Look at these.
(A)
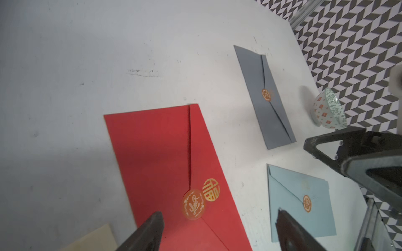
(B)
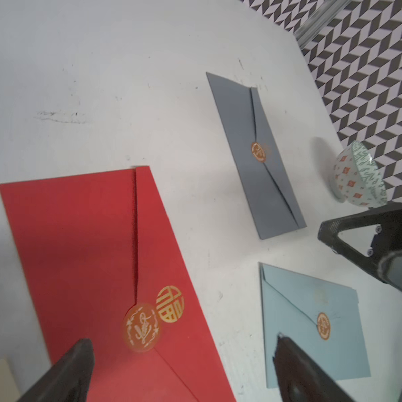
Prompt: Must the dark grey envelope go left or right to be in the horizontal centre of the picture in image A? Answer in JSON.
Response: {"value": "left"}

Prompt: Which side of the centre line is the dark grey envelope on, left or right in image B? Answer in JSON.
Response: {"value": "right"}

